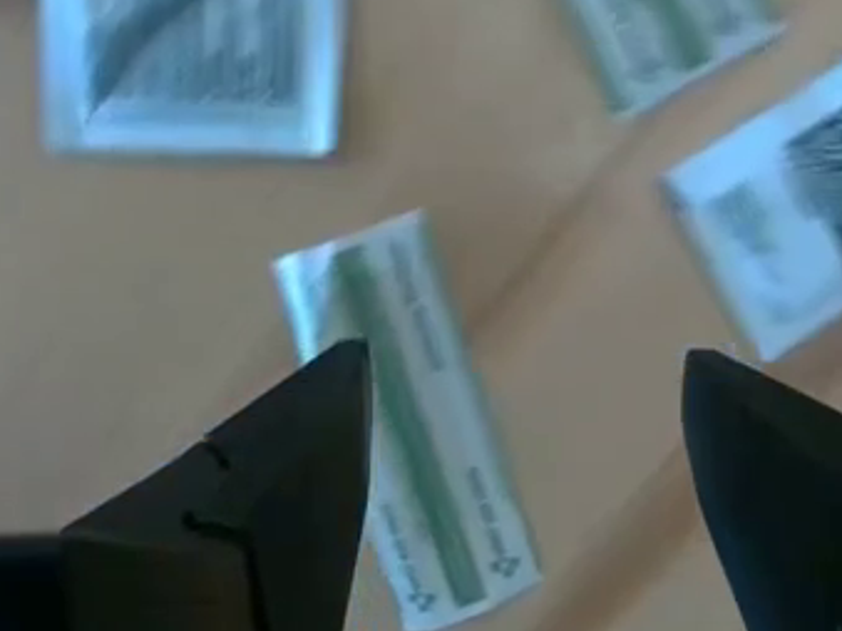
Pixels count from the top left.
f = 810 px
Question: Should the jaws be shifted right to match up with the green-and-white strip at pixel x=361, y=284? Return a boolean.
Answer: false

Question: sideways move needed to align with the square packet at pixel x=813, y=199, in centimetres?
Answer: right: 7

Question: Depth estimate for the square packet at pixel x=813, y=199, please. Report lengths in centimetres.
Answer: 18

